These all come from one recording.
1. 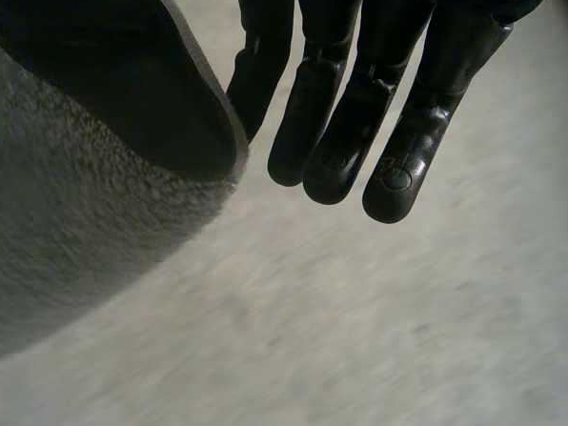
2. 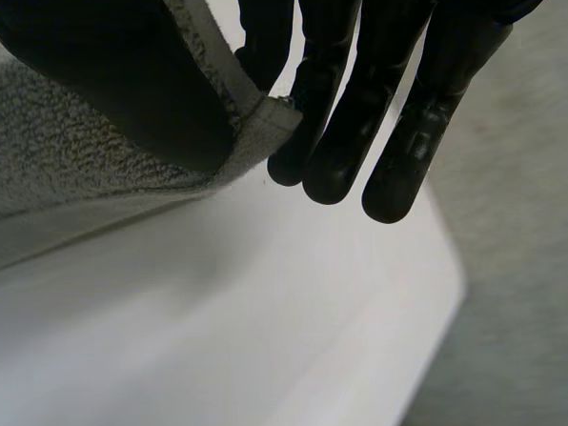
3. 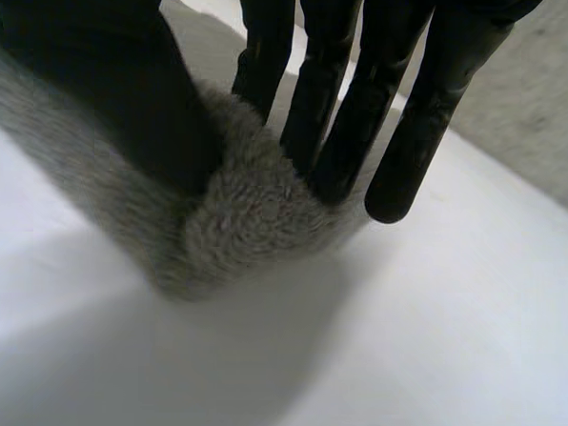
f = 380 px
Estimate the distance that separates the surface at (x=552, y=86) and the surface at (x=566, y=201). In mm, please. 162 millimetres
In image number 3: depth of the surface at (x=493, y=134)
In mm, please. 578 millimetres
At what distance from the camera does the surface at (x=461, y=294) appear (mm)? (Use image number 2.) 621 millimetres
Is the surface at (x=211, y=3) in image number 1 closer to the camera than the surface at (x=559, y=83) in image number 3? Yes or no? no
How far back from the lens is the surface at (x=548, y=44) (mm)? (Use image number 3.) 518 millimetres
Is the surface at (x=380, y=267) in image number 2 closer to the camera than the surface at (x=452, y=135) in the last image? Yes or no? yes
